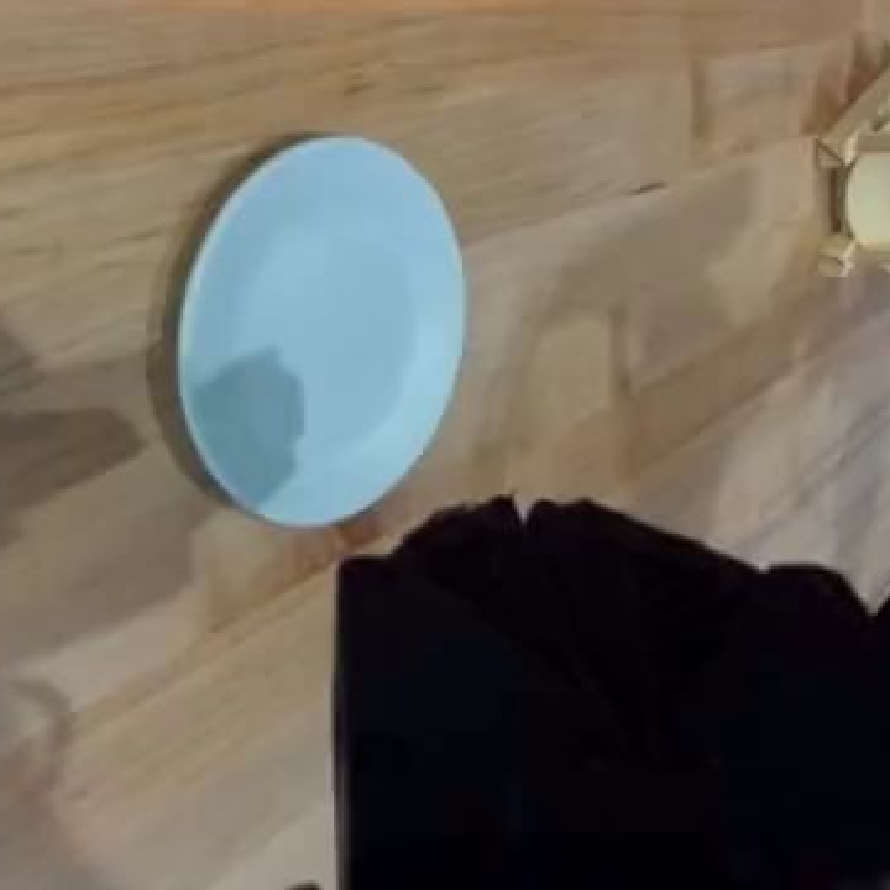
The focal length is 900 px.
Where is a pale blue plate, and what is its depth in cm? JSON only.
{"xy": [320, 332], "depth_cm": 26.9}
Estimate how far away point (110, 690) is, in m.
0.252
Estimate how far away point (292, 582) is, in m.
0.292
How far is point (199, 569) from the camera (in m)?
0.264
